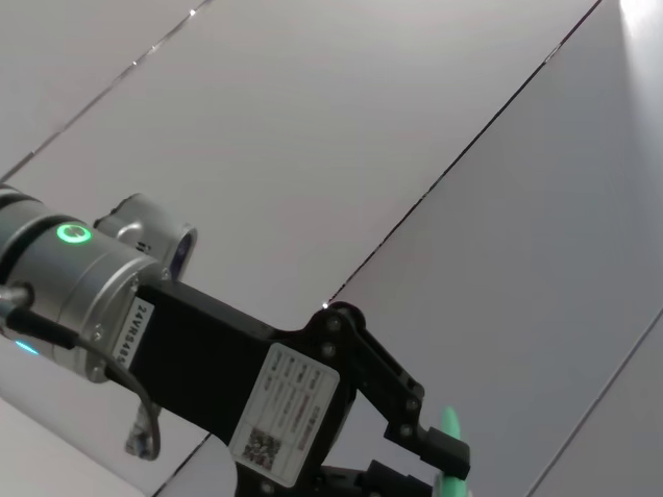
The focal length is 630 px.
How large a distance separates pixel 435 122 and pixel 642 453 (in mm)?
526

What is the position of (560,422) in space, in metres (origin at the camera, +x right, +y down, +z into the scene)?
(0.214, 0.163, 0.592)

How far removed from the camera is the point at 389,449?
675 mm

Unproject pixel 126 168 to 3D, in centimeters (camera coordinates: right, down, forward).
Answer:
(-22.9, -9.0, 71.3)

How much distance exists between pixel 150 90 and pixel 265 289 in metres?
0.289

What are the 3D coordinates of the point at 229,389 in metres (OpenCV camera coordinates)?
(-0.042, 0.058, 0.262)

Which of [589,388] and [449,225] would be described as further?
[449,225]

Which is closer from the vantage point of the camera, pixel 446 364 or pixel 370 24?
pixel 446 364

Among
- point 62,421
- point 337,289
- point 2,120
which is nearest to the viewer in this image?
point 2,120

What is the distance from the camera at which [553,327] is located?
661mm

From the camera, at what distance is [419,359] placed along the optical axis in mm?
733

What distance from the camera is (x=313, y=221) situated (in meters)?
0.854

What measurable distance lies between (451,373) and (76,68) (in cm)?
51.5

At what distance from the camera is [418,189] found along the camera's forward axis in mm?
921

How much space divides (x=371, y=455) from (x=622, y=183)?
41.9 cm

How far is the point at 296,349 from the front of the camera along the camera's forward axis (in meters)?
0.261

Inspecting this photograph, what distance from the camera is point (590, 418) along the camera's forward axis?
0.581m

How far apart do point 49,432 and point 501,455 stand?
0.494m

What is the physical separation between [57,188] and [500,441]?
1.726 ft

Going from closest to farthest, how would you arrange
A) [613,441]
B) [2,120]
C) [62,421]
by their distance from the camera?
[613,441]
[2,120]
[62,421]

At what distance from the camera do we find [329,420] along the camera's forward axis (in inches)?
10.16

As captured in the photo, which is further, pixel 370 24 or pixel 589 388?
pixel 370 24

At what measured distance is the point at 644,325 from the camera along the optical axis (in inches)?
23.91
